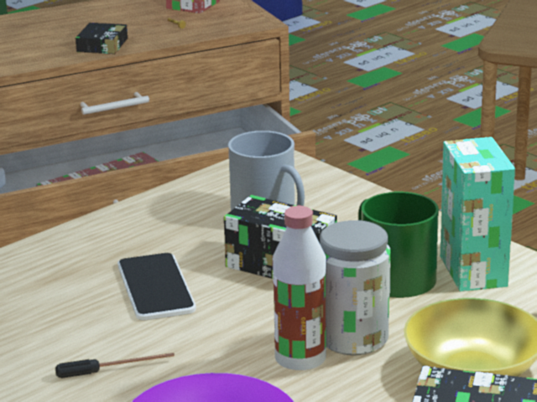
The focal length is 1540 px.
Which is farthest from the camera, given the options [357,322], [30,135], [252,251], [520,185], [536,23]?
[520,185]

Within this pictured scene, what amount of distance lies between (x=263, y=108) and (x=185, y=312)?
104.4 cm

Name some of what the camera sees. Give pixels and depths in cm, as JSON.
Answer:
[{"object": "mug", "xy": [407, 239], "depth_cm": 180.4}]

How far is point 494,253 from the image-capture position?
1.833 metres

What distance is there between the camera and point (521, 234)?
10.924 ft

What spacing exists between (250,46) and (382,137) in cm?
117.7

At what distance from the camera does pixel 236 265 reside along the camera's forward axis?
6.254 feet

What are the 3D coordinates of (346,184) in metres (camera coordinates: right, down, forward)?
(0.108, -0.023, 2.124)

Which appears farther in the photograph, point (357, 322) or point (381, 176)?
point (381, 176)

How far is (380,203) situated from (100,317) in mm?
366

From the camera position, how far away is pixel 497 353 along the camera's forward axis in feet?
5.624

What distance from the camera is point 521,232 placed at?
3.340 m

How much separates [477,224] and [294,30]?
277.1 centimetres

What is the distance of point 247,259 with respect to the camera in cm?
189.3

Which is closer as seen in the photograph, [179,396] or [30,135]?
[179,396]

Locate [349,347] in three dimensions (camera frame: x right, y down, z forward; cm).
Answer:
(9.0, 16.4, 171.4)

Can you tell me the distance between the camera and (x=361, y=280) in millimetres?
1676

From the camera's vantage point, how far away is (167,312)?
5.921 ft
